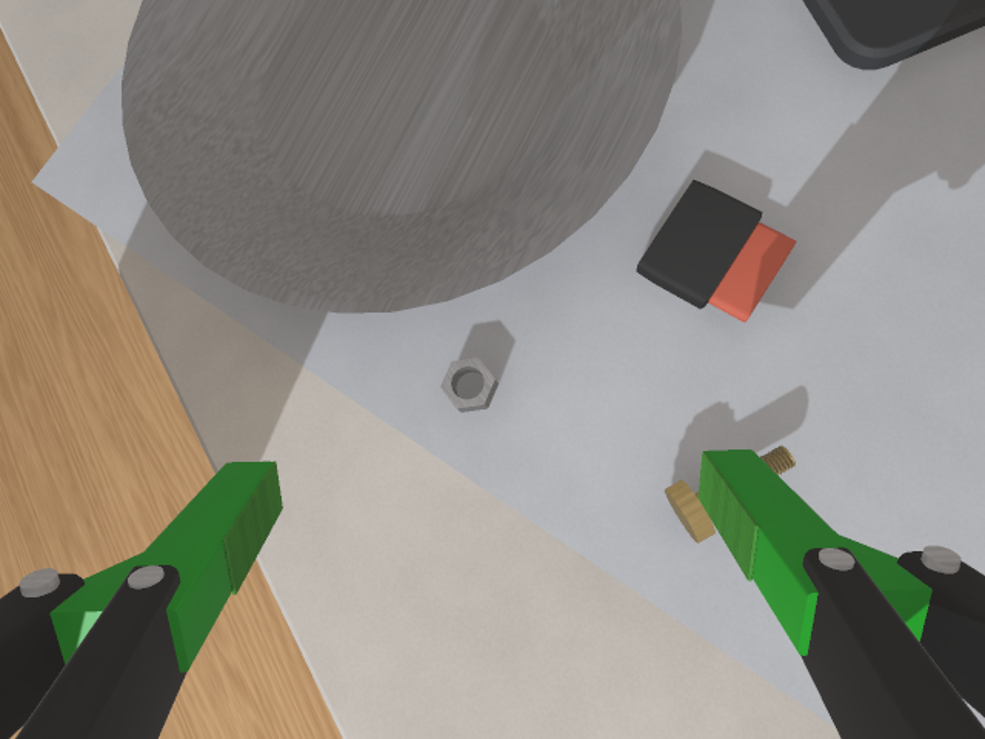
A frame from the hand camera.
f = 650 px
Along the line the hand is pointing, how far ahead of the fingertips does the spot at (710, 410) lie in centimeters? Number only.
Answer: 3.5
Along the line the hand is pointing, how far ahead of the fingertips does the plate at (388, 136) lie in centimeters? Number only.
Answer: 8.9
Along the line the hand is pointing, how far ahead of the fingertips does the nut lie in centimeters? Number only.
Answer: 4.6
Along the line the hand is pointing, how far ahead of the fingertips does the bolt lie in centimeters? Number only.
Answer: 1.0
